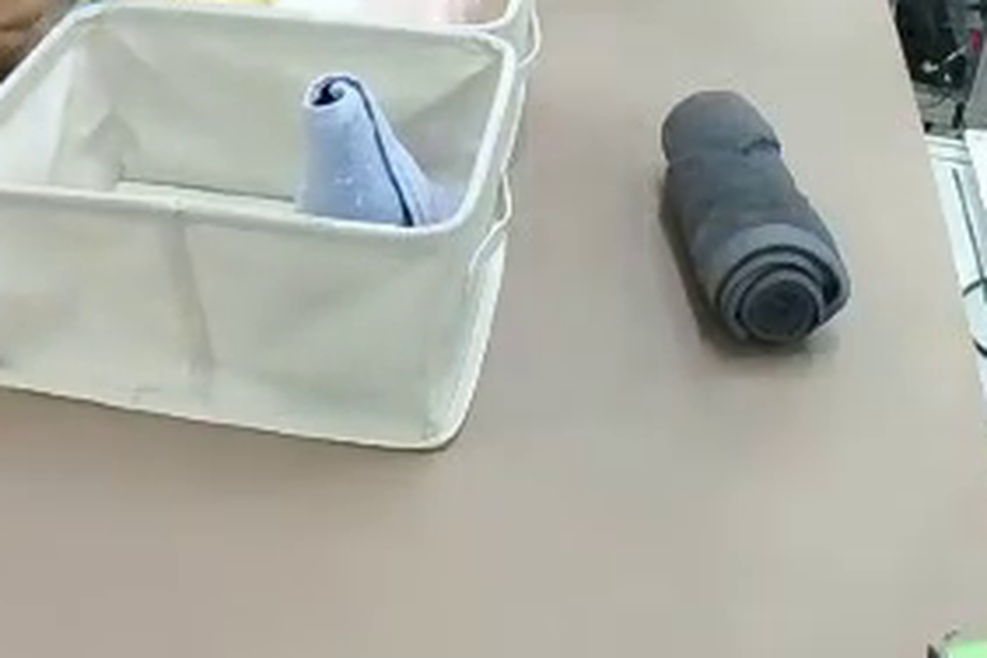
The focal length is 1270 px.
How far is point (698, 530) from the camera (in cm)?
63.3
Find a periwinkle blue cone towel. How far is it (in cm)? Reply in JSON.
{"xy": [365, 176], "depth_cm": 59.5}
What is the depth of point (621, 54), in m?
1.022
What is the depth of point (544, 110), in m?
0.943
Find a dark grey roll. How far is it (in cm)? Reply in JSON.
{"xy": [764, 257], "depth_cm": 70.1}
